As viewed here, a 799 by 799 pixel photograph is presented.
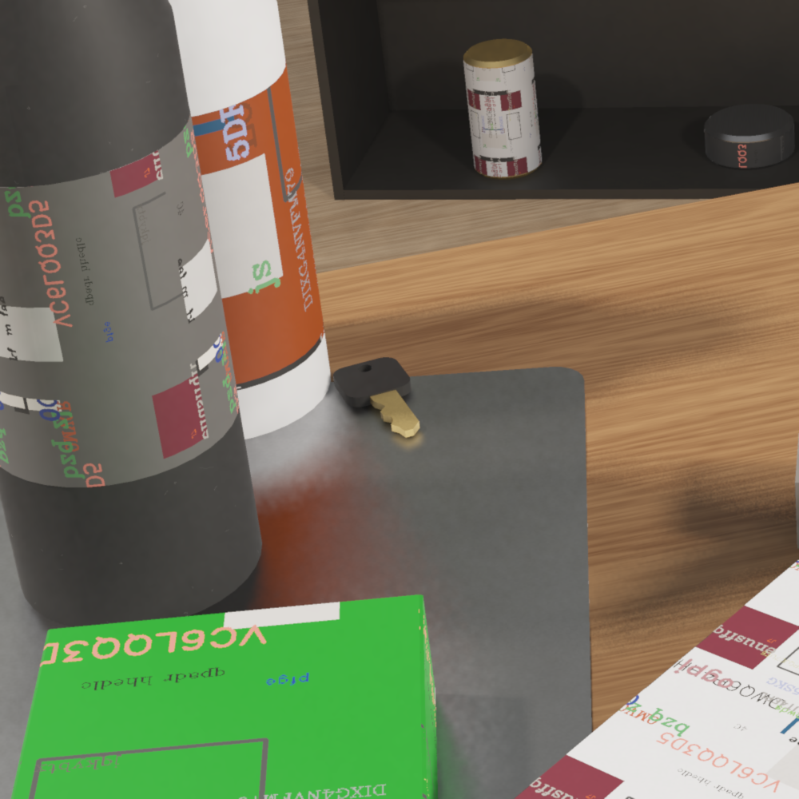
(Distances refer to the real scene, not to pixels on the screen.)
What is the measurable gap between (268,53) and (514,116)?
1.674 meters

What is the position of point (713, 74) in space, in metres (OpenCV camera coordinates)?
(0.315, -0.326, 2.364)

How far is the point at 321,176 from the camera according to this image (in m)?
2.363

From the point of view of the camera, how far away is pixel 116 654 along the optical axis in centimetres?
49.9

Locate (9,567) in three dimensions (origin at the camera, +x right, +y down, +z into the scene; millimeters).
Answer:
(-97, 42, 585)

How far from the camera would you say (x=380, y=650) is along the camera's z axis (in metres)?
0.490

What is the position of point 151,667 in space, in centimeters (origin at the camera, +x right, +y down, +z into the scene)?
(-5.2, 5.6, 49.4)

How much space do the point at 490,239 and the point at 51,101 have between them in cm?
171.6

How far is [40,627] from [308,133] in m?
1.932

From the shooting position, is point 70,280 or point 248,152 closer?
point 70,280

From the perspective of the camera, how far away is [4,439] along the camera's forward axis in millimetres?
540

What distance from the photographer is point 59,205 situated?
50.1cm

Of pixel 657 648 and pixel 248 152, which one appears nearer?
pixel 657 648

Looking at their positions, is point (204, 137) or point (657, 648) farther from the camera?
point (204, 137)

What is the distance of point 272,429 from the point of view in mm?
629

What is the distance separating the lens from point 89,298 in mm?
512

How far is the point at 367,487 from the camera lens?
1.964 ft

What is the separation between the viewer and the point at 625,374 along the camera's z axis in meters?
0.635

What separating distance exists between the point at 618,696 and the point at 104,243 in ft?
0.487

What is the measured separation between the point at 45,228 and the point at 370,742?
0.431ft

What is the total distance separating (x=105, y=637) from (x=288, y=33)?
7.452 ft
